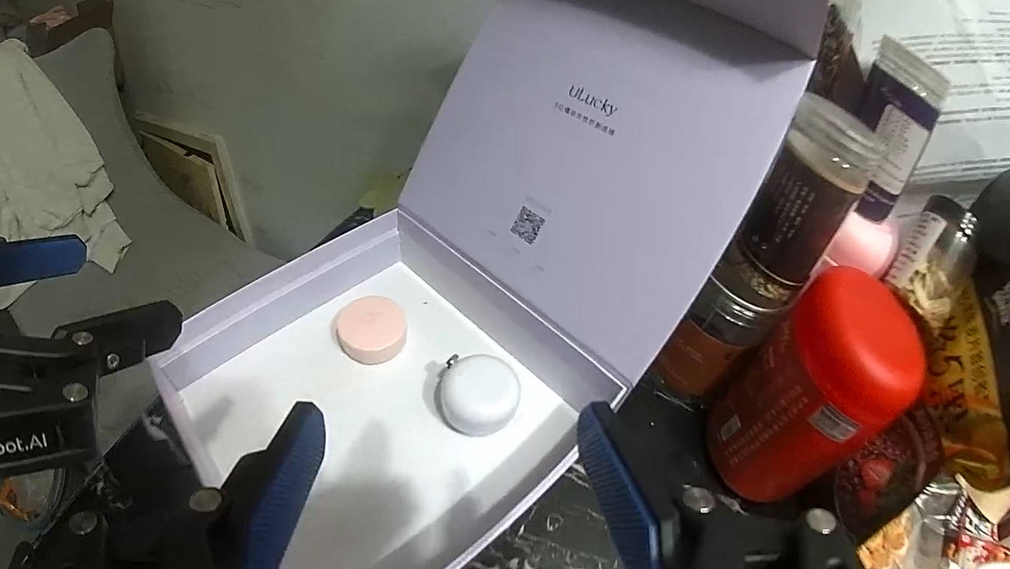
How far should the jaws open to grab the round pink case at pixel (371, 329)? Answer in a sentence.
From the image, the width of the round pink case at pixel (371, 329) is estimated at 5.2 centimetres.
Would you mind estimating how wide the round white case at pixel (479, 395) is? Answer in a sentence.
For the round white case at pixel (479, 395), the width is 5.5 centimetres.
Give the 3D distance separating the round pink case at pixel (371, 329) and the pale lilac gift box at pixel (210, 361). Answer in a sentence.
Going straight from the round pink case at pixel (371, 329) to the pale lilac gift box at pixel (210, 361) covers 12.6 centimetres.
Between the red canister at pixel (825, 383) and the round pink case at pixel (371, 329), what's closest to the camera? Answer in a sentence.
In the depth comparison of the red canister at pixel (825, 383) and the round pink case at pixel (371, 329), the closer one is the red canister.
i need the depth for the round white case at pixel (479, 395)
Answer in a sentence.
The round white case at pixel (479, 395) sits 27.5 centimetres from the camera.
